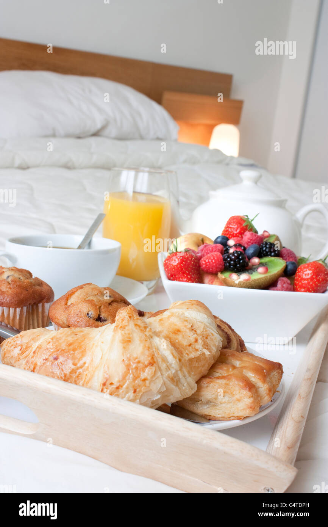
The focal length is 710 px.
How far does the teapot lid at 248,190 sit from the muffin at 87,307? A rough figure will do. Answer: 28 cm
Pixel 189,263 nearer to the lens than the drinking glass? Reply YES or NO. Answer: YES
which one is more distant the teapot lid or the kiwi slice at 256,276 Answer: the teapot lid
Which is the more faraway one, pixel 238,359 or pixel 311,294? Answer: pixel 311,294
